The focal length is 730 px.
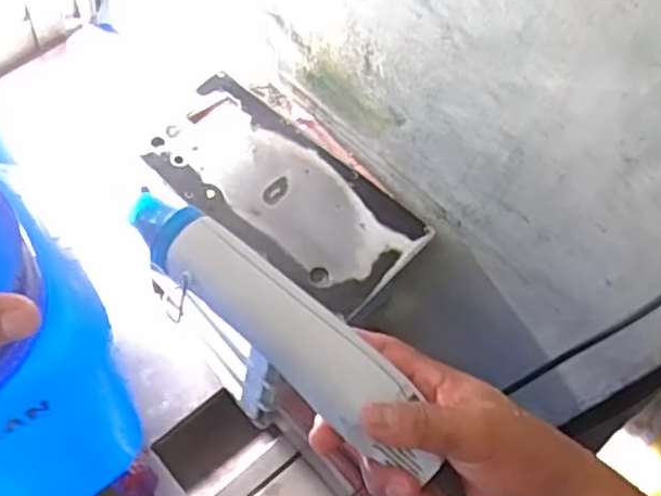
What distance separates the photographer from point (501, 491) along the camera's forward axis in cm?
35.6

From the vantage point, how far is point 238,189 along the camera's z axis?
59.5cm

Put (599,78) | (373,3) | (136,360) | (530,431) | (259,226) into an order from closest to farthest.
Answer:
1. (530,431)
2. (599,78)
3. (373,3)
4. (259,226)
5. (136,360)

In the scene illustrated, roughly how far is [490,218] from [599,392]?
17.3 centimetres

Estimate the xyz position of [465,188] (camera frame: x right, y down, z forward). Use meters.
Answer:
(0.102, -0.045, 0.566)

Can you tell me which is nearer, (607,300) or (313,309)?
(313,309)

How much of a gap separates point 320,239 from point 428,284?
0.511 ft

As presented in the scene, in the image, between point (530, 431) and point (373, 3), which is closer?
point (530, 431)

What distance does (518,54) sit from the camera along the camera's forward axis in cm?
45.3

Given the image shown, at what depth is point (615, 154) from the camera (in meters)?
0.442

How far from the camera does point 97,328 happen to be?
41.8 centimetres

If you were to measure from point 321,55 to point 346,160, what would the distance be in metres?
0.088

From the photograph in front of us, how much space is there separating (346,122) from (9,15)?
0.596m

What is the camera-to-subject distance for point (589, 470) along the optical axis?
1.184ft

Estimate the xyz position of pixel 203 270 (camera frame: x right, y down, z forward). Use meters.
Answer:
(-0.071, 0.013, 0.404)

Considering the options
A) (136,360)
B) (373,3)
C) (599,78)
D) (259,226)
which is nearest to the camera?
(599,78)

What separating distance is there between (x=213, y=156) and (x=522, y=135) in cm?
25.3

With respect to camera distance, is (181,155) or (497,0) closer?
(497,0)

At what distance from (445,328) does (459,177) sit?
0.204 meters

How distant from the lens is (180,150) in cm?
60.7

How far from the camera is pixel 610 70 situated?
412 mm

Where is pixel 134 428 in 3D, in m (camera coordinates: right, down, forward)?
(-0.168, 0.154, 0.607)

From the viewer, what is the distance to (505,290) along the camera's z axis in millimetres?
602
